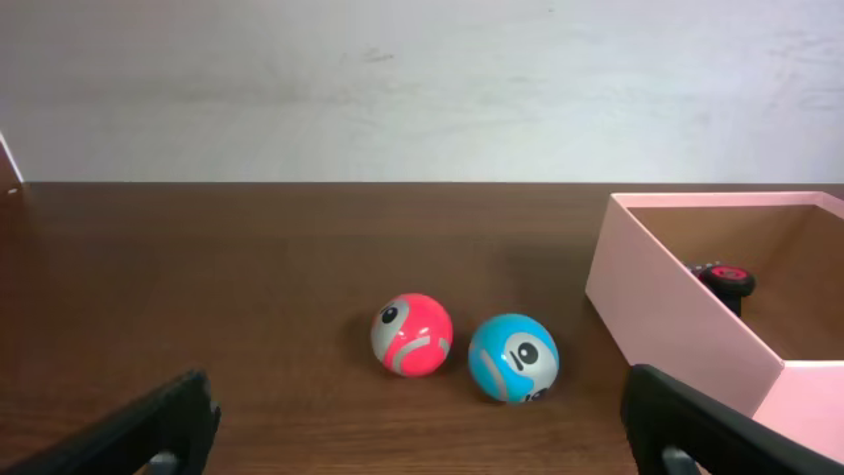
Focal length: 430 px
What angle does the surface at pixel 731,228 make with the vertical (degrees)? 1°
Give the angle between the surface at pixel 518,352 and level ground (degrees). 39°
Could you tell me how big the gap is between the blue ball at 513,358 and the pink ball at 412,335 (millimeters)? 15mm
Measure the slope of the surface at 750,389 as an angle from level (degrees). 89°
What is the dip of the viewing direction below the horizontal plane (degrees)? 30°
